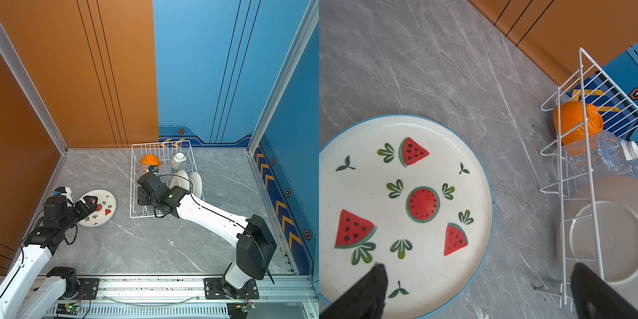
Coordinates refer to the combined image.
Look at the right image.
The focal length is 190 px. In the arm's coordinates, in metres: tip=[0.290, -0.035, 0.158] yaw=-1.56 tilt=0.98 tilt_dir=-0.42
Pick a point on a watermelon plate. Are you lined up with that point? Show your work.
Watermelon plate: at (392, 216)
Going straight down, the gripper lands at: (409, 262)
Gap right in the image: about -0.024 m
Gap up in the image: about 0.043 m
Image right, in the arm's axes = (cos(yaw), sin(yaw)) = (cos(-1.56), sin(-1.56)) = (0.011, -1.000)
Image up, in the arm's axes = (-sin(yaw), cos(yaw)) = (1.000, 0.011)
Move = gap right * image right + gap up * image up = -0.024 * (0.011, -1.000) + 0.043 * (1.000, 0.011) = (0.043, 0.024) m
Target = tip + move = (0.290, -0.035) + (0.043, 0.024) = (0.333, -0.011) m
Length of the move = sqrt(0.043^2 + 0.024^2) = 0.049 m
Lined up (within 0.02 m)? 0.049 >= 0.02, so no
